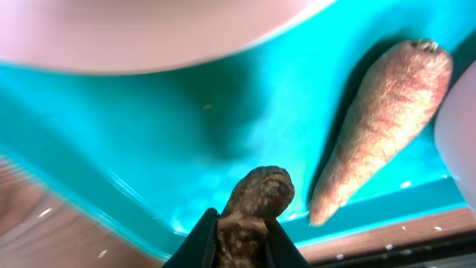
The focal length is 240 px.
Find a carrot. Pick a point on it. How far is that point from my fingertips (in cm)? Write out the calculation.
Where the fingertips would meet: at (236, 220), depth ≈ 9.5 cm
Carrot: at (404, 85), depth ≈ 7.9 cm
Ahead = object depth − fingertip depth = 7.9 − 9.5 = -1.6 cm
Right of the fingertips ≈ 5.6 cm
Down from the fingertips ≈ -5.0 cm
Distance = √(ahead² + right² + down²) = √((-1.6)² + 5.6² + (-5.0)²) = 7.7 cm
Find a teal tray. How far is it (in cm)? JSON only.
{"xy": [143, 144], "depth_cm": 11.8}
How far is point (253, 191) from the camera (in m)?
0.08
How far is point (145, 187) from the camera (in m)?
0.14
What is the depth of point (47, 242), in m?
0.18
